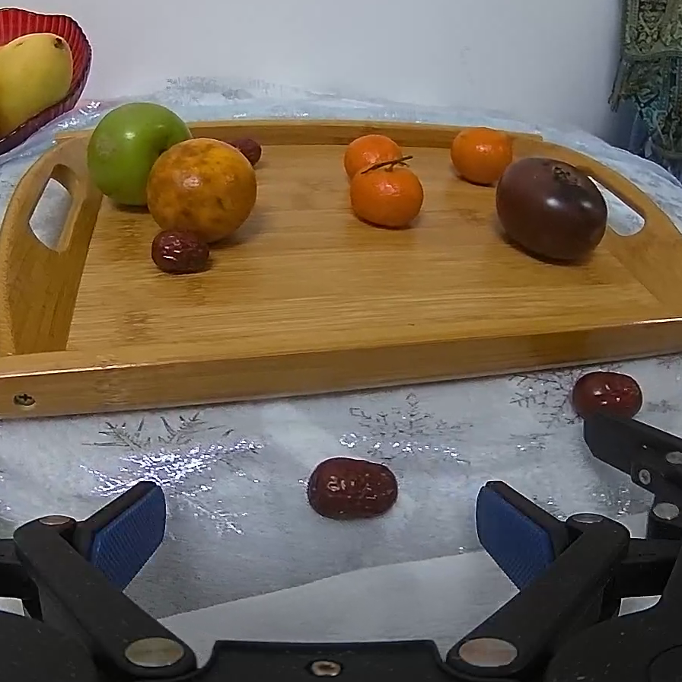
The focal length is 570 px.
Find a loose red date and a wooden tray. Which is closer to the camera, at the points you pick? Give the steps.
Loose red date: at (352, 488), depth ≈ 17.2 cm
Wooden tray: at (328, 374), depth ≈ 20.4 cm
Comparison: 17.2 < 20.4
Answer: loose red date
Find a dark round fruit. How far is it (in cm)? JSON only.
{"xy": [550, 208], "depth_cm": 27.2}
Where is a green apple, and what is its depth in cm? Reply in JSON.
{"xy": [134, 153], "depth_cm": 26.8}
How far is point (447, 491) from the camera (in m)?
0.188
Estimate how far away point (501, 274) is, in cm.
27.8
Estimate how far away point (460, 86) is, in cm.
69.5
